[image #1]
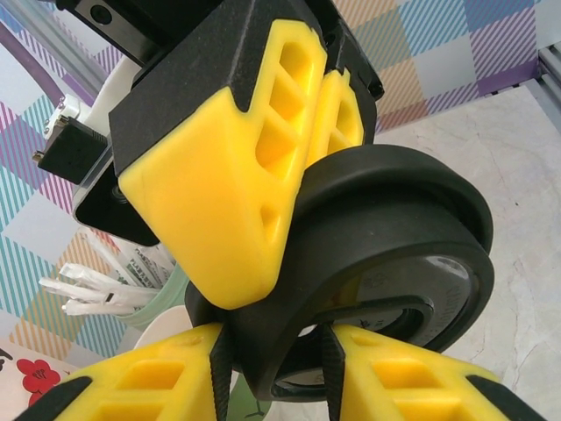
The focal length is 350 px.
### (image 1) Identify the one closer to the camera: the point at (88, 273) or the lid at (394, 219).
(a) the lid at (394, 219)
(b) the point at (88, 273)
a

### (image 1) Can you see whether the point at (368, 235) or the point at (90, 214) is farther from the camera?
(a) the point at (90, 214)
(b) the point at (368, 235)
a

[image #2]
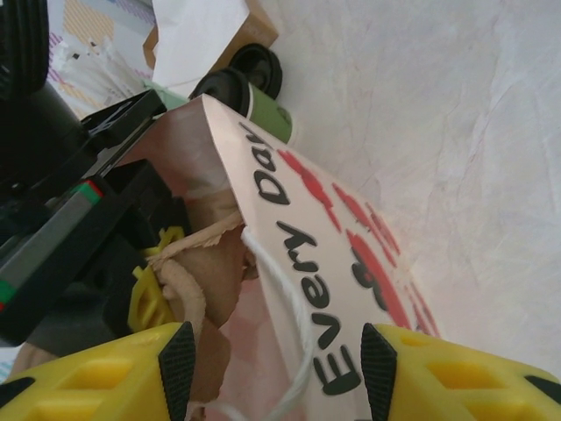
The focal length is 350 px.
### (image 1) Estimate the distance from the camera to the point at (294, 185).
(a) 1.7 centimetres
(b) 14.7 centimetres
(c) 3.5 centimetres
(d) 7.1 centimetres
d

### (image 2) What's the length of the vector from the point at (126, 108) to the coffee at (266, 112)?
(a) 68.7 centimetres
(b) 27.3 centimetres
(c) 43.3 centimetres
b

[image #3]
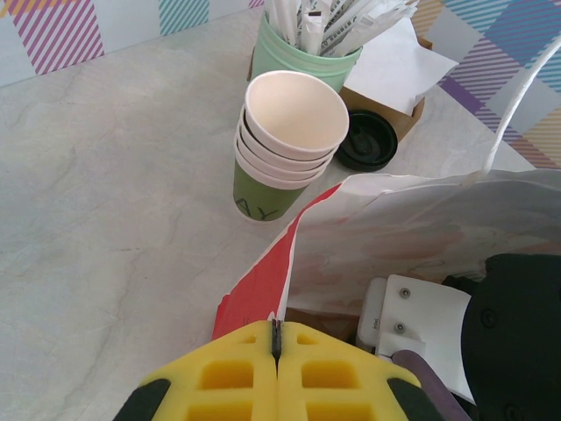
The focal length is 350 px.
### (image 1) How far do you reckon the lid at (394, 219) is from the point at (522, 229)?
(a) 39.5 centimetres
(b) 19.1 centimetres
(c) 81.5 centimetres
a

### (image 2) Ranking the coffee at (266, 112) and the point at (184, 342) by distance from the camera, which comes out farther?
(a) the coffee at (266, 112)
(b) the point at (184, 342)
a

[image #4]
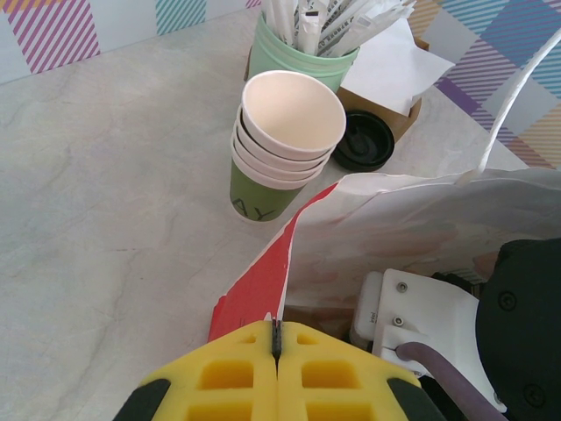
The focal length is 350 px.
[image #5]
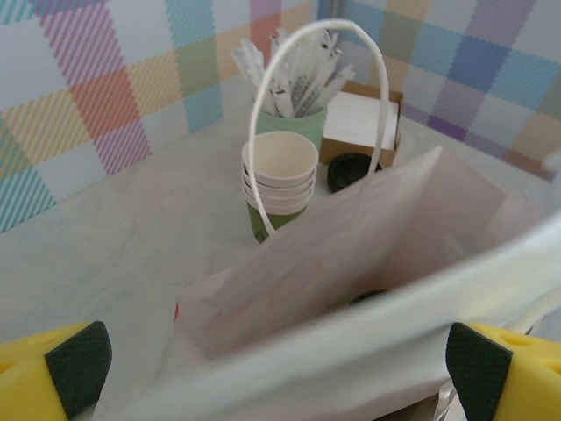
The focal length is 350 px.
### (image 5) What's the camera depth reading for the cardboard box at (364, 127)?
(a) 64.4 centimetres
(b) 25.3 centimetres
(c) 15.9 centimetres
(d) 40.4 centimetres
a

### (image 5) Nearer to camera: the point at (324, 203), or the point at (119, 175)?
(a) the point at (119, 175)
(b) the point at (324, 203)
b

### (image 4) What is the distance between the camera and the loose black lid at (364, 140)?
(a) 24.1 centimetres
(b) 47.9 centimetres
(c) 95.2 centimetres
b

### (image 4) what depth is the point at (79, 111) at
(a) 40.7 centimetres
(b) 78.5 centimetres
a

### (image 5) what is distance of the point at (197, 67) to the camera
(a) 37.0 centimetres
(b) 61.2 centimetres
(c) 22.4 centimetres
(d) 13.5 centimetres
b

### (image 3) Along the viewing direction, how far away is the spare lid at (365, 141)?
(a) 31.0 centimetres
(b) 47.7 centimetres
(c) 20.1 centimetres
b

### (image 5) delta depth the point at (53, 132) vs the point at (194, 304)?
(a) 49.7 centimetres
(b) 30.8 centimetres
b

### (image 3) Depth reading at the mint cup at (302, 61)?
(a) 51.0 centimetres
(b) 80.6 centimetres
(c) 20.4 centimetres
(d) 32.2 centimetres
d

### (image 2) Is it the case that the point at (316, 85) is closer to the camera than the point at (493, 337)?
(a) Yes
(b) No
b

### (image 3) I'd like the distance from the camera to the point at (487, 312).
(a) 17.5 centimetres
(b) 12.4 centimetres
b

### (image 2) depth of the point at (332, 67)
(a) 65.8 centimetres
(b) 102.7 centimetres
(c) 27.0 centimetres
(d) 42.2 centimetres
d

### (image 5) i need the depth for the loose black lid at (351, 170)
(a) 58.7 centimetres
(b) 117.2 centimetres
a

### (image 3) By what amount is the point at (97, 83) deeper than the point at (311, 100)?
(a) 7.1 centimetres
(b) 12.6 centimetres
b

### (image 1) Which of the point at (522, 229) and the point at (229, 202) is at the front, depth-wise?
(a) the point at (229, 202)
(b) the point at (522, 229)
a

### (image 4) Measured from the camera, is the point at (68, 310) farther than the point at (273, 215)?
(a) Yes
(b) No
b

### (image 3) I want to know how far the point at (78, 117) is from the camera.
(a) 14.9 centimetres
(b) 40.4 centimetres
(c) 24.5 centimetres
b

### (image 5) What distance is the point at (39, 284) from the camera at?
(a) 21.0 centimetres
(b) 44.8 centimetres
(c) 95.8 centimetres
b

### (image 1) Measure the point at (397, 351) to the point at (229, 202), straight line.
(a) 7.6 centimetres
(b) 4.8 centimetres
b

